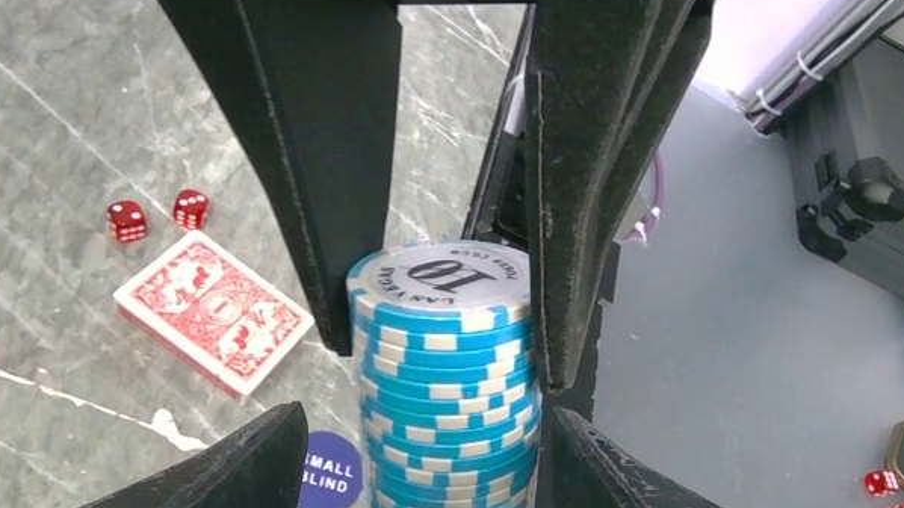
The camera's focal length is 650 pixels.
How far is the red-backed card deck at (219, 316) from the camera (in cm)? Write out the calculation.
Actual size ≈ 9.0 cm
Endpoints: (151, 265), (279, 361)
Size in pixels = √((279 − 151)² + (361 − 265)²) = 160 px
Distance from the camera = focal length × actual size / size in pixels = 650 × 9.0 / 160 = 36.6 cm
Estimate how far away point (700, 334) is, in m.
0.547
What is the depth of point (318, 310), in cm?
12.9
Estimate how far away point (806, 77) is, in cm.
71.3
